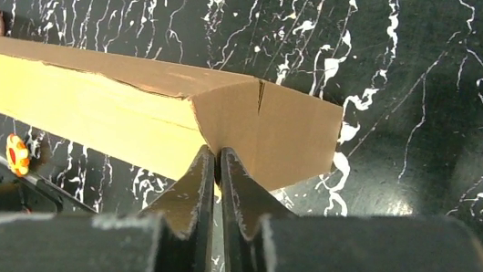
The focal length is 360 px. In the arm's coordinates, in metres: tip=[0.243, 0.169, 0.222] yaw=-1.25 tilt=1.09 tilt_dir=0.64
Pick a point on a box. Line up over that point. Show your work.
Box: at (24, 86)
Spot straight below the gripper: (276, 152)
Offset right in the image ~ -0.189 m
Offset up in the image ~ 0.052 m
Image right, in the arm's axes = (cos(yaw), sin(yaw)) = (cos(-1.25), sin(-1.25)) = (0.315, -0.949)
Image up, in the arm's axes = (-sin(yaw), cos(yaw)) = (0.949, 0.315)
Move = offset right * image right + offset up * image up = -0.189 * (0.315, -0.949) + 0.052 * (0.949, 0.315) = (-0.010, 0.196) m
New position = tip + move = (0.243, 0.169) + (-0.010, 0.196) = (0.233, 0.365) m
Distance to move = sqrt((-0.010)**2 + 0.196**2) = 0.196 m
Already lined up (within 0.02 m)? 0.196 >= 0.02, so no
